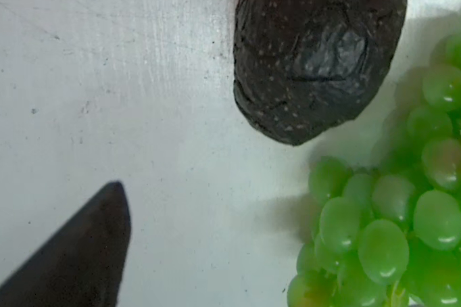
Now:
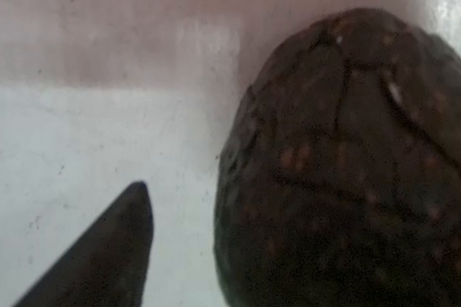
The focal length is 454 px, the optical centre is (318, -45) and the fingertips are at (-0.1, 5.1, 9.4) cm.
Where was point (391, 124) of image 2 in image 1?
out of view
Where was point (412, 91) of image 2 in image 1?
out of view
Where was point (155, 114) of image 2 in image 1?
[170, 12]
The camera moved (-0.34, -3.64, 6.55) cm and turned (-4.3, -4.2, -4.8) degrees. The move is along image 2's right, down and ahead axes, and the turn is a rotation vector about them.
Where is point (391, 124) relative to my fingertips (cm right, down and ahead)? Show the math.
Same point in image 1: out of view, so can't triangulate
Depth by eye ≈ 8.5 cm
Right of the camera ≈ 1.4 cm
Down from the camera ≈ 3.0 cm
From the fingertips = (right, down, depth) − fingertips = (1.4, 3.0, 8.5) − (-0.1, 5.1, 9.4) = (1.5, -2.1, -0.9) cm
Would closing now pinch that exact spot? no
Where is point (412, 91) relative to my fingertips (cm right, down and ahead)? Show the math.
Same point in image 1: out of view, so can't triangulate
Depth by eye ≈ 8.8 cm
Right of the camera ≈ 1.8 cm
Down from the camera ≈ 2.4 cm
From the fingertips = (right, down, depth) − fingertips = (1.8, 2.4, 8.8) − (-0.1, 5.1, 9.4) = (1.9, -2.7, -0.6) cm
Would closing now pinch that exact spot? no
